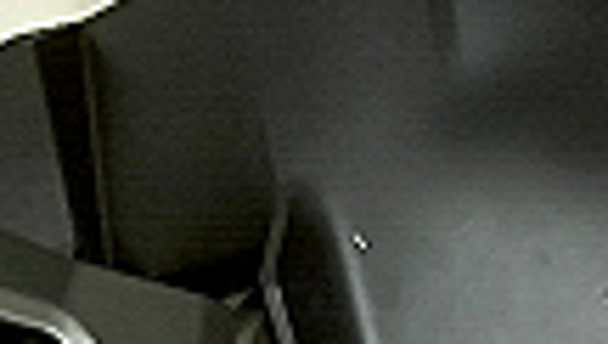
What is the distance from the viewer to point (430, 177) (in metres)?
0.300

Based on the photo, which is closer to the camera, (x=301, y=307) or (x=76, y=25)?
(x=301, y=307)

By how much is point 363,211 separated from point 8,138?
0.327 m

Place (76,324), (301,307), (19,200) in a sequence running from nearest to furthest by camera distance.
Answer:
(76,324)
(301,307)
(19,200)

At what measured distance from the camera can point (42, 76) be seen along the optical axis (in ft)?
1.482

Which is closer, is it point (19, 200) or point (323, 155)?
point (323, 155)

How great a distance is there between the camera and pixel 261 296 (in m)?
0.296

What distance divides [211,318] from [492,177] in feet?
0.570

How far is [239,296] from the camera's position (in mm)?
302

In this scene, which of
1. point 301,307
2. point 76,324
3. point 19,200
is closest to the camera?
point 76,324

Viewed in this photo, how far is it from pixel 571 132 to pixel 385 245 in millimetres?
125

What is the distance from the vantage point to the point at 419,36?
0.300 meters

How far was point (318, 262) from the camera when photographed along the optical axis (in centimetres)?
31.5

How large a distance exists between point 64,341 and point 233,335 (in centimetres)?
7.9

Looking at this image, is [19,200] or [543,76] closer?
[543,76]

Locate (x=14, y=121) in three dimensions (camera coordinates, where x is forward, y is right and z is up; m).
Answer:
(0.462, -0.242, 0.042)

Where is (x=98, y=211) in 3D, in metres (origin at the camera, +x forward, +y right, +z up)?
(0.458, -0.173, -0.034)

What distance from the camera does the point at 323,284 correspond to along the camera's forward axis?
1.017 feet

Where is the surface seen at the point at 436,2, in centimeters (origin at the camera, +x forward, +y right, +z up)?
(29.5, 7.8, 10.0)

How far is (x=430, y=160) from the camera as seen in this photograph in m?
0.300

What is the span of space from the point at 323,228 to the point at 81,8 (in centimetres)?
59.7

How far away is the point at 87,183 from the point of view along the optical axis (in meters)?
0.457

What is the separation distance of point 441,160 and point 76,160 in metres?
0.315
